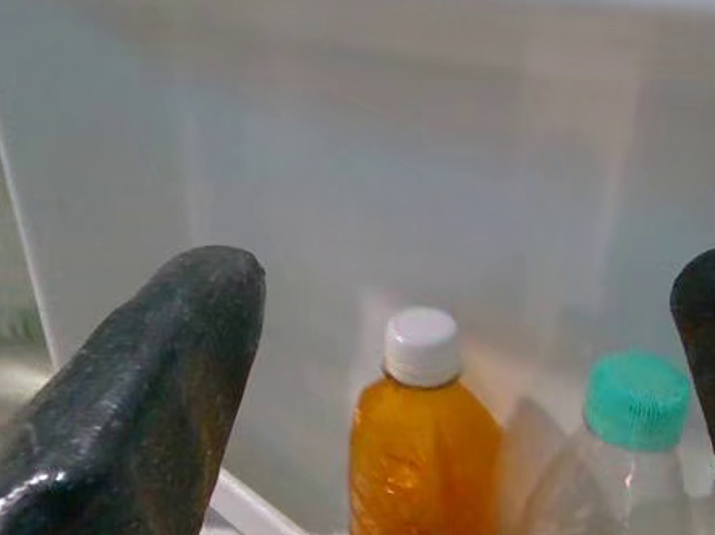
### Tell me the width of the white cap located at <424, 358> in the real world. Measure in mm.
28 millimetres

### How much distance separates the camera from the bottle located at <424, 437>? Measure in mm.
247 millimetres

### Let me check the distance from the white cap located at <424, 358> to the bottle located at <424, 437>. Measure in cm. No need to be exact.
3 centimetres

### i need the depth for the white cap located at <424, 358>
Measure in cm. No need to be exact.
25 centimetres

